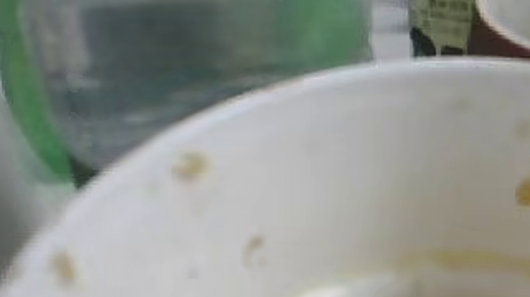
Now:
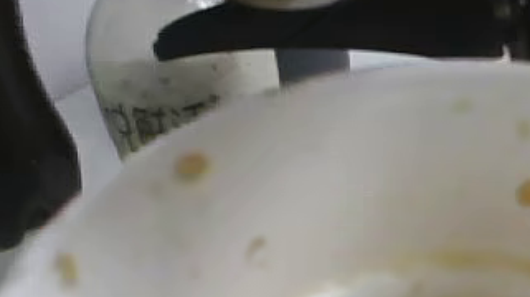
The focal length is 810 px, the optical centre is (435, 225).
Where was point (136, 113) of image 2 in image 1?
out of view
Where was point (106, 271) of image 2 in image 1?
moved
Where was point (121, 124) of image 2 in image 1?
out of view
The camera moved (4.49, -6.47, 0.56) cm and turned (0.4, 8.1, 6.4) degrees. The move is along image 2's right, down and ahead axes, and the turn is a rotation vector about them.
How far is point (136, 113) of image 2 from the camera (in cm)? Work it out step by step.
In image 1: out of view, so can't triangulate
Depth ≈ 24.2 cm
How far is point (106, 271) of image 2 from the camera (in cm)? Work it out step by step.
In image 1: it moved, so can't triangulate
Depth ≈ 7.8 cm
